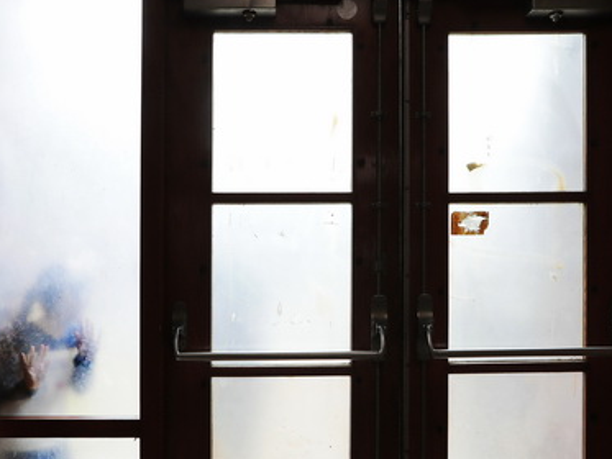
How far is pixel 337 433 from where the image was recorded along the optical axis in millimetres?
2527

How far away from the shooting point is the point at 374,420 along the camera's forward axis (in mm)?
2507

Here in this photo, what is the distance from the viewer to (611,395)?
101 inches

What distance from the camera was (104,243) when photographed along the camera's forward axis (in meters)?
2.52

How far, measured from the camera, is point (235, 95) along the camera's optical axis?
2576 mm

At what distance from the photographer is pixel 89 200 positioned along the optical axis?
2523 mm

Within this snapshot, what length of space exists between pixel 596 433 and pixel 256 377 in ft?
3.65

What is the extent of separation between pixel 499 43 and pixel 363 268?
0.84 metres

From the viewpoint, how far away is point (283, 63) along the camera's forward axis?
8.50 ft

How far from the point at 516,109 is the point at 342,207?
2.11 feet

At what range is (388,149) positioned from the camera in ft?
8.42

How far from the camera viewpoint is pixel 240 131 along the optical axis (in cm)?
257

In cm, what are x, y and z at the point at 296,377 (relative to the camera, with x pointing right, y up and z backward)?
(-3, -48, -253)

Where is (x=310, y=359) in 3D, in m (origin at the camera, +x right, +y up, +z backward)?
(0.01, -0.40, -2.45)

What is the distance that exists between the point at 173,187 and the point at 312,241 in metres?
0.47

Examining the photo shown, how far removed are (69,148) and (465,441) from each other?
1.57m

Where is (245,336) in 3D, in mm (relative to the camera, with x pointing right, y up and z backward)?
(-194, -344, -2525)

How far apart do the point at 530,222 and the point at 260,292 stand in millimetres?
899
